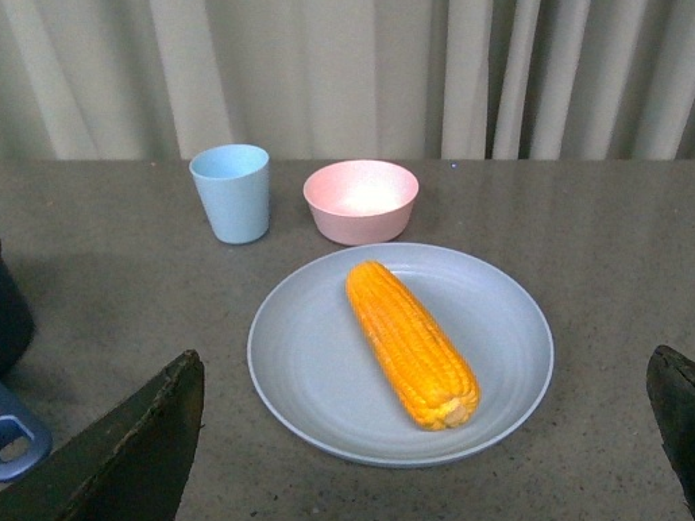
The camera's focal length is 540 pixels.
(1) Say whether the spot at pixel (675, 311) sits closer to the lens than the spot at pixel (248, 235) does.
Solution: Yes
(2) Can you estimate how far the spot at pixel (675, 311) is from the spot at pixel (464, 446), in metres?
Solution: 0.252
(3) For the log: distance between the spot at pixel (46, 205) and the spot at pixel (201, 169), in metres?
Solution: 0.231
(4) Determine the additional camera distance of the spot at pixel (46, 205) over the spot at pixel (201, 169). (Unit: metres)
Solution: 0.097
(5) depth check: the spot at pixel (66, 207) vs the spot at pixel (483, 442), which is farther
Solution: spot at pixel (66, 207)
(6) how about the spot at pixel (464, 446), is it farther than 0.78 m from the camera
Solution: No
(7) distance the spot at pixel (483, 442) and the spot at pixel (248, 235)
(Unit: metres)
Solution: 0.331
